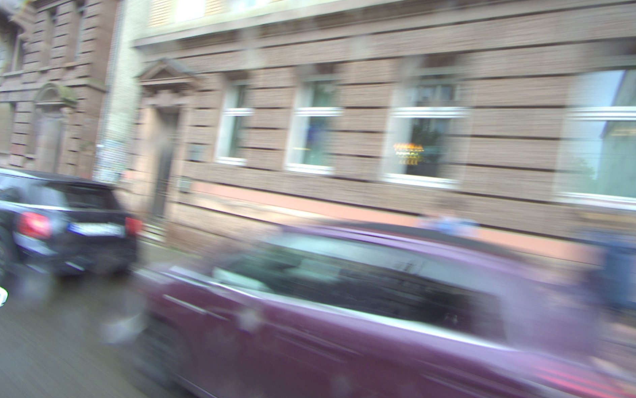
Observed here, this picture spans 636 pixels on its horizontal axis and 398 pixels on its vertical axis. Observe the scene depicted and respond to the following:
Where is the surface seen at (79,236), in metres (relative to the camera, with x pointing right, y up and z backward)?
(-3.13, -0.47, -4.38)

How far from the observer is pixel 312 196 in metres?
5.99

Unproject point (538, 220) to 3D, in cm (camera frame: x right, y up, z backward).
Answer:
(284, -27, -426)

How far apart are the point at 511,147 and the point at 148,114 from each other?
8.27 meters

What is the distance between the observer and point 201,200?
7.32 metres

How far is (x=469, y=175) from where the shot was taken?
4708mm

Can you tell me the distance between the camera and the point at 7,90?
46.1 ft

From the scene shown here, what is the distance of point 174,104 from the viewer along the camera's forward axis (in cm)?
811

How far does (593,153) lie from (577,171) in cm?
37

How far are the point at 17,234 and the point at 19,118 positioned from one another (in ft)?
42.4

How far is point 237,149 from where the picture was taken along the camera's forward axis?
8.73 metres

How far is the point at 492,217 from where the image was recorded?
4.52 m

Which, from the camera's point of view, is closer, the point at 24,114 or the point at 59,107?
the point at 59,107

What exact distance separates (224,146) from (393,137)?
4129 millimetres

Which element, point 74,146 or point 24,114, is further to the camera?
point 24,114

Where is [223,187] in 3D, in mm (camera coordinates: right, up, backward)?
(-2045, 240, -7208)

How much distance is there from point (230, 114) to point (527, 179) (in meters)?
6.19

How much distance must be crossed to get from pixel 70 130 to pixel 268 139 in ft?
27.2

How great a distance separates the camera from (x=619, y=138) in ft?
14.5

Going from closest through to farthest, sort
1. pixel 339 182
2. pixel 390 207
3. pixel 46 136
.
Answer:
pixel 390 207 → pixel 339 182 → pixel 46 136

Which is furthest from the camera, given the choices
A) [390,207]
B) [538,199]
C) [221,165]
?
[221,165]

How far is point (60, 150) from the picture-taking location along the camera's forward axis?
10822 millimetres
